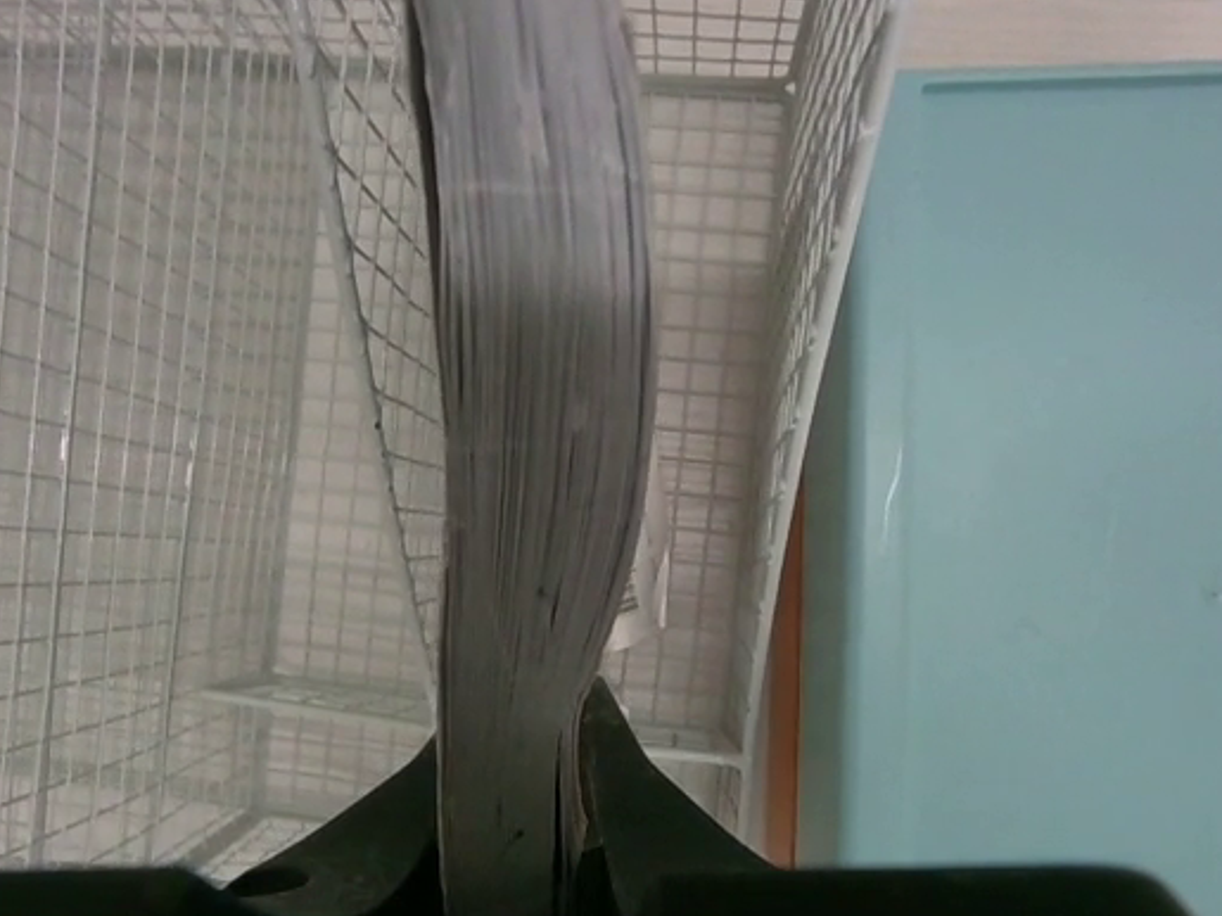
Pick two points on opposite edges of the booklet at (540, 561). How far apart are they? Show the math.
True span ≈ 1.4 cm
Edges: (444, 565), (632, 559)
Span in pixels = √((632 - 444)² + (565 - 559)²) = 188 px
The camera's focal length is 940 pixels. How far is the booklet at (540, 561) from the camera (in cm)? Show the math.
Depth = focal length × true span / span in pixels = 940 × 1.4 / 188 = 7.0 cm
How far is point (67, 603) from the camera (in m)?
0.385
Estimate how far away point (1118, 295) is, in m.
0.204
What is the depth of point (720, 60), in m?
0.349
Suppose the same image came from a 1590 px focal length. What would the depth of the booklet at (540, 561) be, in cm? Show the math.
Depth = focal length × true span / span in pixels = 1590 × 1.4 / 188 = 11.8 cm
